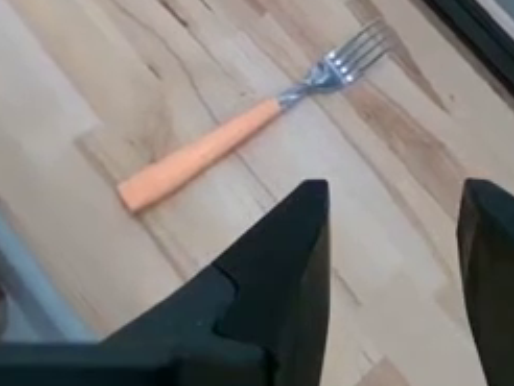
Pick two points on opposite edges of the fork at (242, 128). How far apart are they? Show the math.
Actual size ≈ 20.7 cm
Opposite edges: (125, 205), (388, 35)
Size in the image = √((388 - 125)² + (205 - 35)²) = 313 px
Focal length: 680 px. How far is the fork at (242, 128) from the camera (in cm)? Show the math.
Distance from the camera = focal length × actual size / size in the image = 680 × 20.7 / 313 = 45.0 cm
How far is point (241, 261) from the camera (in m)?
0.075
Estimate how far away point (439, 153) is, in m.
0.446
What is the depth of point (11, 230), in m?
0.383
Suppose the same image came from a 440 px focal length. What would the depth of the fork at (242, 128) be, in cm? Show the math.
Distance from the camera = focal length × actual size / size in the image = 440 × 20.7 / 313 = 29.1 cm
